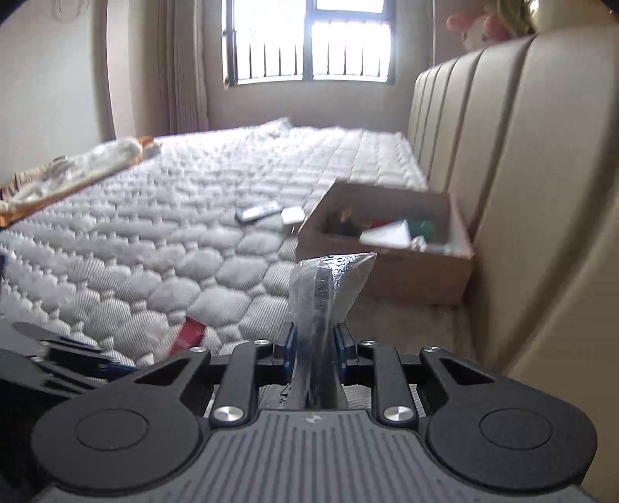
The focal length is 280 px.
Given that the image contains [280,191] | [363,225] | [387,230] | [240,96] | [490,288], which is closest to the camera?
[490,288]

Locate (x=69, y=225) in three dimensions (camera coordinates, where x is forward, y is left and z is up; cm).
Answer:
(52.4, 61.3, 8.8)

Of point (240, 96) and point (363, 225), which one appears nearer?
point (363, 225)

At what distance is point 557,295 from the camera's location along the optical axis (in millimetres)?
145

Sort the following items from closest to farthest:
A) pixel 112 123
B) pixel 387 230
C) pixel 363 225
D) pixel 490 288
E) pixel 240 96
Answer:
pixel 490 288, pixel 387 230, pixel 363 225, pixel 112 123, pixel 240 96

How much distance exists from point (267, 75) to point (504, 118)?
2292mm

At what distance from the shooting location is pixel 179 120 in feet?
7.048

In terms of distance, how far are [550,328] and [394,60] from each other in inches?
87.91

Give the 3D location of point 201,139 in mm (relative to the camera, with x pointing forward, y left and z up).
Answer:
(1257, 558, 595)

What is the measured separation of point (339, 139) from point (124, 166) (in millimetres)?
885

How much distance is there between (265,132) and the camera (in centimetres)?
115.4

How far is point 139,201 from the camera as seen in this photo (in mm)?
603

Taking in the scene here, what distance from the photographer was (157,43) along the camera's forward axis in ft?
5.593

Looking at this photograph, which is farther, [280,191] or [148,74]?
[148,74]

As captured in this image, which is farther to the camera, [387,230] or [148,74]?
[148,74]

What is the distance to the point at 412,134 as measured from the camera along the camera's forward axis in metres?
1.028

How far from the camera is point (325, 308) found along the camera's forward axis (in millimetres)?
121

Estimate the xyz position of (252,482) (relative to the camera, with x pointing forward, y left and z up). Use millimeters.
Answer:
(37, 10, -37)

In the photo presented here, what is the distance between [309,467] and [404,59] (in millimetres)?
2337

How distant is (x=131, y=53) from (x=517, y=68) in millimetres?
2567

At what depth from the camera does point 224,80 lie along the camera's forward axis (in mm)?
2018

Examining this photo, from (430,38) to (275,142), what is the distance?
160.4 centimetres

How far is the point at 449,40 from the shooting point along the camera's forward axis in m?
0.905
